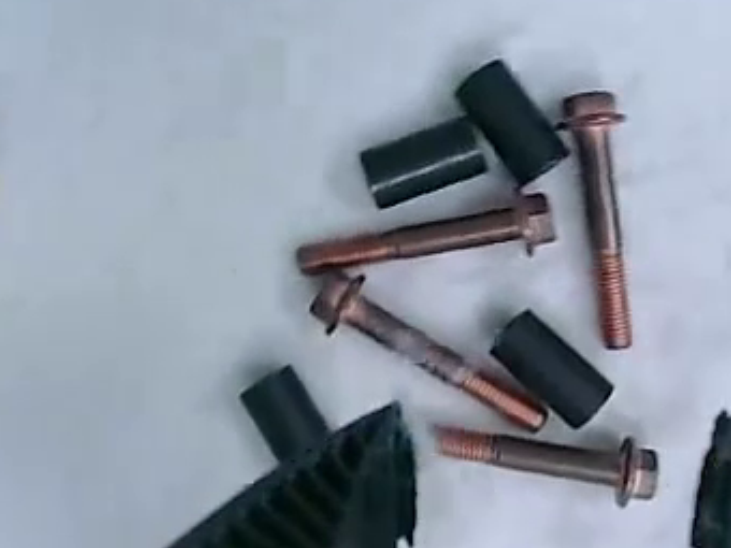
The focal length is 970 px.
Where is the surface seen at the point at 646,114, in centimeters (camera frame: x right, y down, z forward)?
(8.1, -4.6, 27.3)

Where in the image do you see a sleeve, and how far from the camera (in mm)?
(553, 366), 258 mm

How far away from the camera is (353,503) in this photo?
113 mm

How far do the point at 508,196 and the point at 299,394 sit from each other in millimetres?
81

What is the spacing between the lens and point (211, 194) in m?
0.29

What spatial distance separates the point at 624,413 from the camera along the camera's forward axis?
0.27m

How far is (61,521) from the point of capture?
292mm

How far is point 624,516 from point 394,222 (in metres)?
0.11

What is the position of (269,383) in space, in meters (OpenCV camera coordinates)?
(-0.026, 0.030, 0.271)

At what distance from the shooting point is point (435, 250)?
266 millimetres

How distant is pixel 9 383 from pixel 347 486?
0.674ft

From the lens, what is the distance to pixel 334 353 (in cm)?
28.5

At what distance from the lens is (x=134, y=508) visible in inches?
11.44

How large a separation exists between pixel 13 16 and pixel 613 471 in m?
0.22

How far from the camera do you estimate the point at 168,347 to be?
291mm
